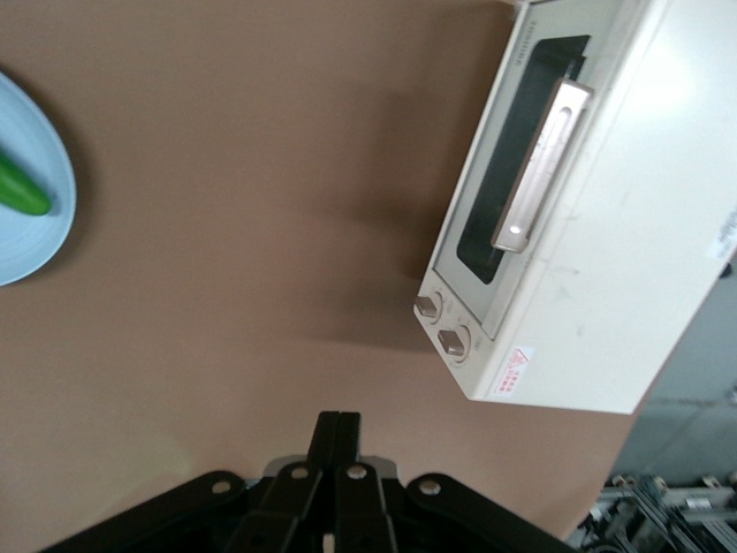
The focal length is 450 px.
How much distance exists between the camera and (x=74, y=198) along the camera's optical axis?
0.416 m

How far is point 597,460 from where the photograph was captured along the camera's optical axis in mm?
845

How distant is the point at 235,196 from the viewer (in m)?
0.480

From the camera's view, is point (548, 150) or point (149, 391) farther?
point (149, 391)

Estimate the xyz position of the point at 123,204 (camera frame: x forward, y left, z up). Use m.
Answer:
(0.456, 0.258, 0.075)

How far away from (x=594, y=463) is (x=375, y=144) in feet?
2.456

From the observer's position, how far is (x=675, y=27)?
29.9 cm

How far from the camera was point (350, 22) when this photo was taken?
43.9 cm

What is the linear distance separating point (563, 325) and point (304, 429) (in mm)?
404

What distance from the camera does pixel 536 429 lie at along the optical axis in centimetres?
76.2

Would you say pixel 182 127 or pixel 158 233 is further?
pixel 158 233

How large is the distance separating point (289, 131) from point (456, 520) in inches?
17.36

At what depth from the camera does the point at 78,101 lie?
410 mm

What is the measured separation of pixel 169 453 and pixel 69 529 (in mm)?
180

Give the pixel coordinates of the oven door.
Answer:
(489, 220)

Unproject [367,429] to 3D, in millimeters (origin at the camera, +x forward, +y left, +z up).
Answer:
(668, 9, -229)

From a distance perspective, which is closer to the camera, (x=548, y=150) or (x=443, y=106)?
(x=548, y=150)

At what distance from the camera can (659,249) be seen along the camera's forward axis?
0.379m
